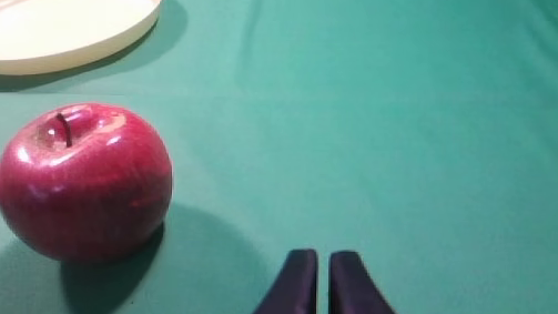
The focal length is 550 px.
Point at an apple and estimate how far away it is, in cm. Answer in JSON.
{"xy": [82, 180], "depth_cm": 24.5}
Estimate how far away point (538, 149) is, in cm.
35.1
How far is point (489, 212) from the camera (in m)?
0.310
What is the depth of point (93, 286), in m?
0.277
